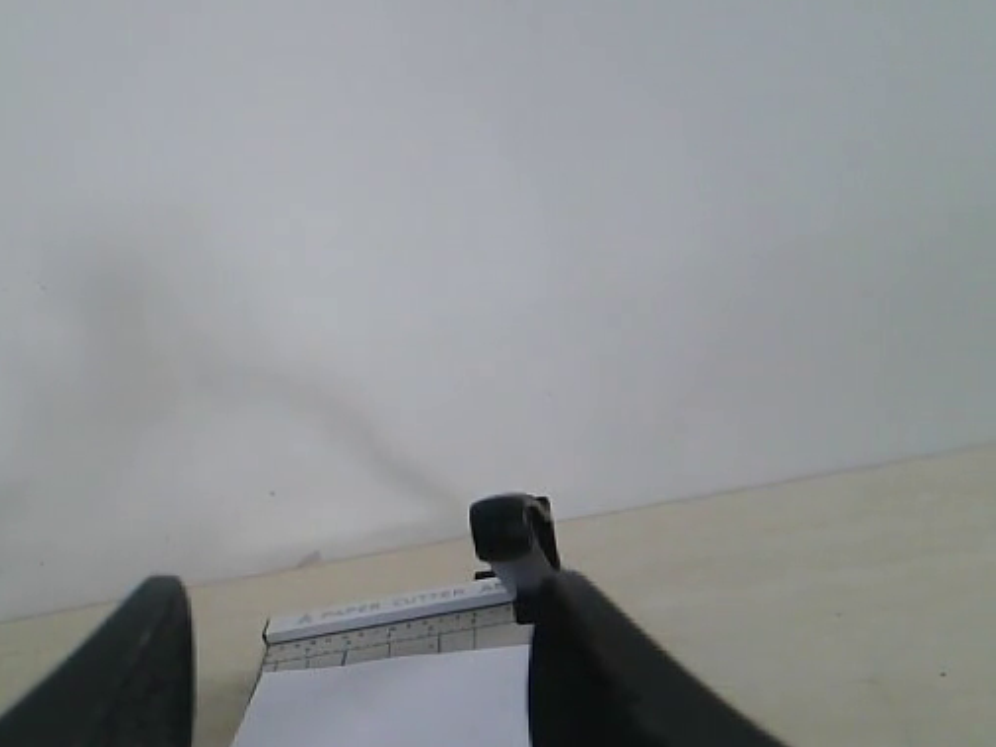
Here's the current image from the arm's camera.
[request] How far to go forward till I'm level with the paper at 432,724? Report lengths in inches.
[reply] 12 inches
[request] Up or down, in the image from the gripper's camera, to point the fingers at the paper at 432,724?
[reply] down
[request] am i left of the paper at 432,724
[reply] yep
